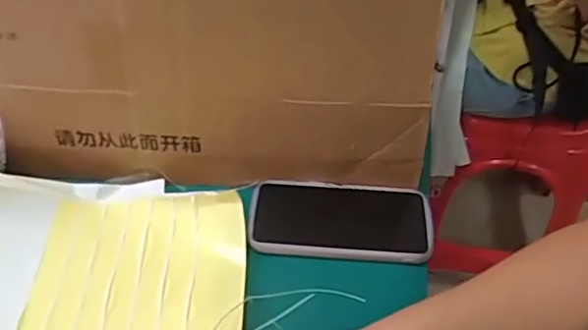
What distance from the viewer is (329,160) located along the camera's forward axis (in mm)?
545

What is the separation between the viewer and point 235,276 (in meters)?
0.472

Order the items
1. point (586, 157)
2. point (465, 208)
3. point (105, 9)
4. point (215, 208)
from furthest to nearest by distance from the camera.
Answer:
1. point (465, 208)
2. point (586, 157)
3. point (215, 208)
4. point (105, 9)

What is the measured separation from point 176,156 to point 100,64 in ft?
0.371

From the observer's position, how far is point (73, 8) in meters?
0.477

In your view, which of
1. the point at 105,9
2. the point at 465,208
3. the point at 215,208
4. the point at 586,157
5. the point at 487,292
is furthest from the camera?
the point at 465,208

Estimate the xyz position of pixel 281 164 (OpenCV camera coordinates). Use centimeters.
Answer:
(-1.2, 0.0, 55.4)

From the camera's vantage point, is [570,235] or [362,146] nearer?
[570,235]

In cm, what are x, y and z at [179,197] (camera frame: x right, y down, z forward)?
(-10.8, 3.1, 52.4)

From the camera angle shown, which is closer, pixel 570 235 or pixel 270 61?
pixel 570 235

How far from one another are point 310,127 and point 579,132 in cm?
68.7

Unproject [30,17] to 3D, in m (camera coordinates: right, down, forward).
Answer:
(-0.231, -0.130, 0.489)

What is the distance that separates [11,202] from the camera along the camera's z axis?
0.524m

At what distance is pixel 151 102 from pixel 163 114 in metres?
0.016

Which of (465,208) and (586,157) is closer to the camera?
(586,157)

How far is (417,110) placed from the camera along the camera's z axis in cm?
50.3

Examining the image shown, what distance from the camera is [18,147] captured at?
0.560 metres

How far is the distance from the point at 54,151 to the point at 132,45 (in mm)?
155

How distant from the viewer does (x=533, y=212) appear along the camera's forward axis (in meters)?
1.511

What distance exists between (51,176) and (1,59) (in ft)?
0.410

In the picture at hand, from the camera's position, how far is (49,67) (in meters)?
0.513

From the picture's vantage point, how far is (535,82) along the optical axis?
894mm

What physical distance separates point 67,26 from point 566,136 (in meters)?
0.863
